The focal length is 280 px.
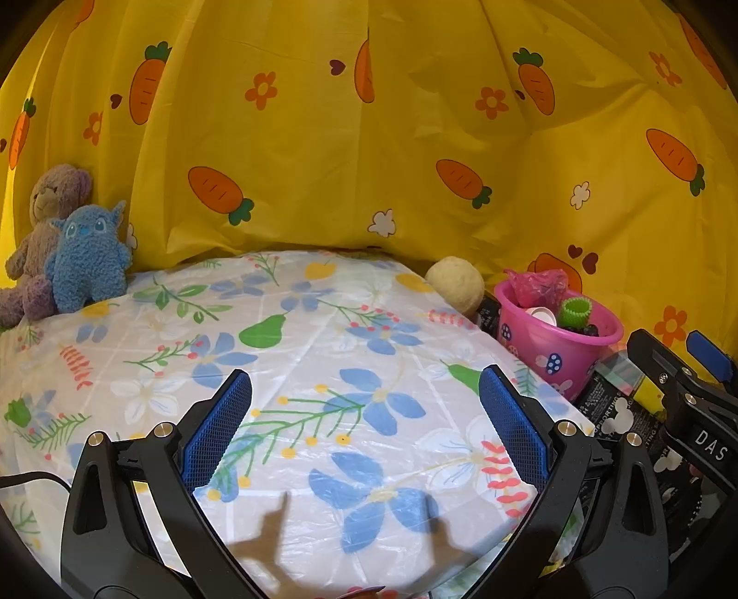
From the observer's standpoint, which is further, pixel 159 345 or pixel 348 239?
pixel 348 239

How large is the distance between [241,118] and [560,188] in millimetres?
727

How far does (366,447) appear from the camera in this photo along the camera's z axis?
0.23 meters

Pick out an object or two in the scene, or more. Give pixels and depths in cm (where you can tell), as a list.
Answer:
- flowered tablecloth (300, 369): 31.2 cm
- blue plush (90, 258)
- purple bear (44, 231)

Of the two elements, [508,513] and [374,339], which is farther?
[374,339]

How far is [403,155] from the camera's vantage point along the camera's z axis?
0.56m

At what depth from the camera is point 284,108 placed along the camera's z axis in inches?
16.64

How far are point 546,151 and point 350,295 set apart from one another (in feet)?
1.99

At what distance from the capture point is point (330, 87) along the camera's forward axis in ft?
1.27

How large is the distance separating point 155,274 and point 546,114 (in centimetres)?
94.4

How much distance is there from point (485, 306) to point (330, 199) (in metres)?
0.46

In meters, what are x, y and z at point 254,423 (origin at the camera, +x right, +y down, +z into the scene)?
(-0.105, 0.123, 0.230)

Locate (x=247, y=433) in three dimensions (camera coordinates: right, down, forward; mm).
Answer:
(-108, 128, 219)

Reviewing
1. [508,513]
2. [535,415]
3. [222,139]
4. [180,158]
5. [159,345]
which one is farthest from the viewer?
[222,139]

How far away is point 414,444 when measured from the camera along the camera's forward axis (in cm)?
23.3

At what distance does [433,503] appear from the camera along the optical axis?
17.5 centimetres

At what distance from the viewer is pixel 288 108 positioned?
420 mm

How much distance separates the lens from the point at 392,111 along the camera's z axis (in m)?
0.51
